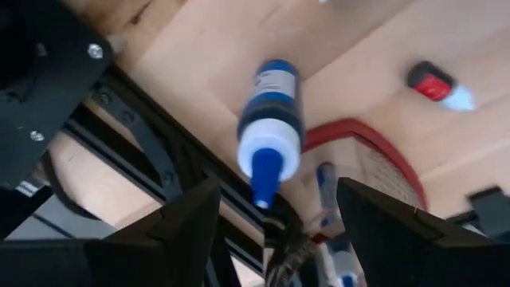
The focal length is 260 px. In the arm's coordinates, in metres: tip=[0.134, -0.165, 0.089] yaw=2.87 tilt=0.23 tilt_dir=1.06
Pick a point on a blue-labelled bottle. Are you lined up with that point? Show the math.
Blue-labelled bottle: at (272, 127)
Spot straight below the gripper: (280, 190)
Error right in the picture ≈ -0.005 m
Error up in the picture ≈ 0.020 m
Picture right, in the arm's axes = (cos(yaw), sin(yaw)) = (cos(2.87), sin(2.87)) = (-0.963, 0.268)
Picture up, in the arm's axes = (-sin(yaw), cos(yaw)) = (-0.268, -0.963)
Move = error right × picture right + error up × picture up = -0.005 × (-0.963, 0.268) + 0.020 × (-0.268, -0.963) = (-0.001, -0.021) m
Goal = tip + move = (0.134, -0.165) + (-0.001, -0.021) = (0.133, -0.186) m
Length of the move = √((-0.001)² + (-0.021)²) = 0.021 m
Lined up (within 0.02 m)? 0.021 ≥ 0.02, so no
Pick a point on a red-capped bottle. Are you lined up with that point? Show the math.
Red-capped bottle: at (431, 82)
Spot straight below the gripper: (280, 190)
Error right in the picture ≈ 0.102 m
Error up in the picture ≈ 0.017 m
Picture right, in the arm's axes = (cos(yaw), sin(yaw)) = (cos(2.87), sin(2.87)) = (-0.963, 0.268)
Picture up, in the arm's axes = (-sin(yaw), cos(yaw)) = (-0.268, -0.963)
Move = error right × picture right + error up × picture up = 0.102 × (-0.963, 0.268) + 0.017 × (-0.268, -0.963) = (-0.103, 0.011) m
Goal = tip + move = (0.134, -0.165) + (-0.103, 0.011) = (0.031, -0.154) m
Length of the move = √((-0.103)² + 0.011²) = 0.104 m
Lined up (within 0.02 m)? 0.104 ≥ 0.02, so no
